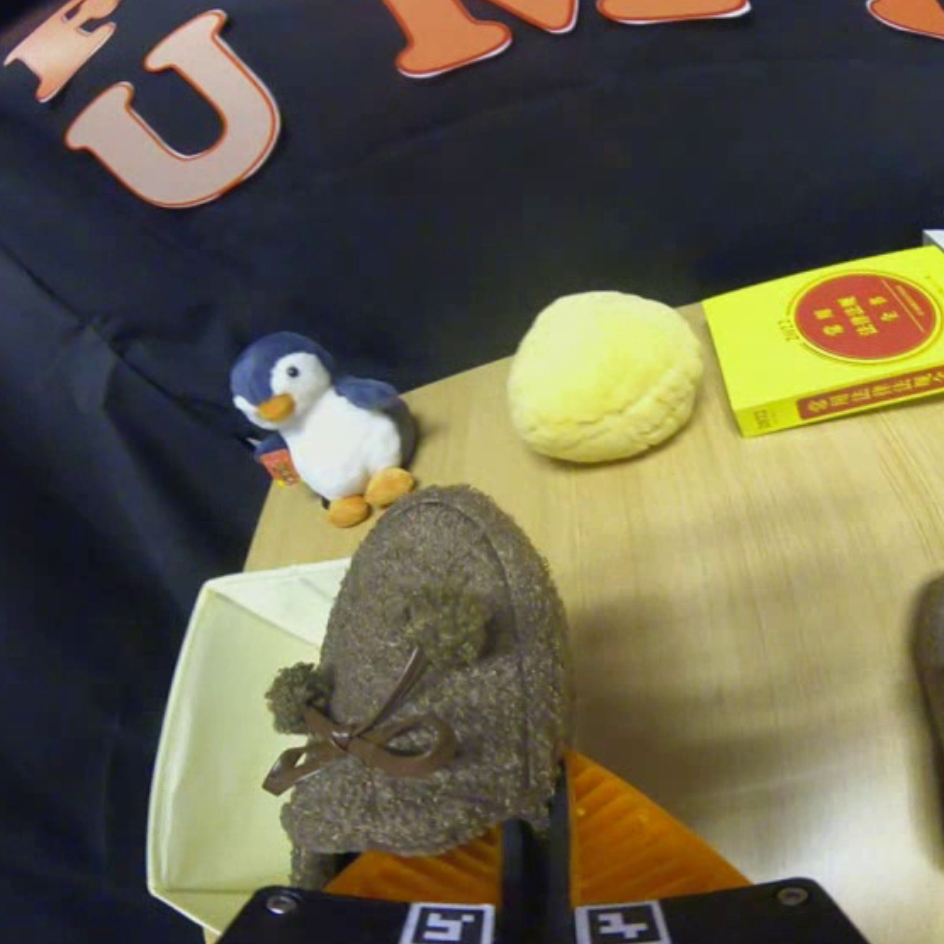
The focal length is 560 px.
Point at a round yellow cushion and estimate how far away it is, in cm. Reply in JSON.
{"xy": [605, 376], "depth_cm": 39.1}
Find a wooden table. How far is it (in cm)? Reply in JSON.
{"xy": [778, 576], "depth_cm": 36.3}
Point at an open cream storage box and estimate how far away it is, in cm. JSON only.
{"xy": [226, 729], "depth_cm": 30.9}
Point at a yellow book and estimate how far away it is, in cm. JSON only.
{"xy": [859, 338], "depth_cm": 37.8}
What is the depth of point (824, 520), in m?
0.371
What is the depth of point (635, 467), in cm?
46.2
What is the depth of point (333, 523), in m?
0.561
